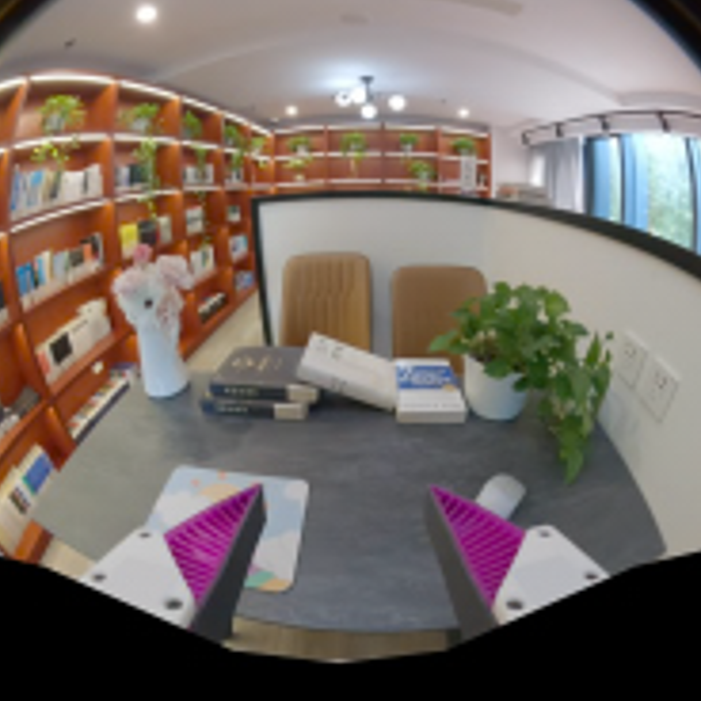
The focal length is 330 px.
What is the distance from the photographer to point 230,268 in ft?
10.877

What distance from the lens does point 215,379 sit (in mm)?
672

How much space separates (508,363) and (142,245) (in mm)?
731

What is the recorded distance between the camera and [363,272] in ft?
4.839

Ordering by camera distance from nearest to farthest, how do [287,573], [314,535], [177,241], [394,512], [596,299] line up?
[287,573] < [314,535] < [394,512] < [596,299] < [177,241]

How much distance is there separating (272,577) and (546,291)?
0.594m

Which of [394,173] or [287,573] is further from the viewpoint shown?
[394,173]

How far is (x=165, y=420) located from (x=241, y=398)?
190 mm

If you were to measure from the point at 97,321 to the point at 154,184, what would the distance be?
1095mm

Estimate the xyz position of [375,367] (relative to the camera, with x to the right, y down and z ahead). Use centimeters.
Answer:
(5.5, 3.7, 73.5)

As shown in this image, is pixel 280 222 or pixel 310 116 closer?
pixel 280 222

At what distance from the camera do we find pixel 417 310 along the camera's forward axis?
1.245 meters

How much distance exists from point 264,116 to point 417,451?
4634 millimetres

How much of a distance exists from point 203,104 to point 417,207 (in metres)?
2.403

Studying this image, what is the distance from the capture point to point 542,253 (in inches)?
35.25

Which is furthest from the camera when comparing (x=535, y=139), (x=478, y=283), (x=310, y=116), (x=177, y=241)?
(x=310, y=116)

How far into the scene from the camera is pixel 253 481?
0.505 meters

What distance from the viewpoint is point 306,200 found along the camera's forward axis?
1.476 meters

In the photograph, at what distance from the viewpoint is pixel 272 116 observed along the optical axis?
358.0 centimetres

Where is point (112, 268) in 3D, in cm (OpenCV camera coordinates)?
(-145.0, -51.8, 160.9)

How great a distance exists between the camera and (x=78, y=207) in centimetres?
123.6

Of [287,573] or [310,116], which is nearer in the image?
[287,573]

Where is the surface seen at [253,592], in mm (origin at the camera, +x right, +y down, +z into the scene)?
(-122, 309, 328)
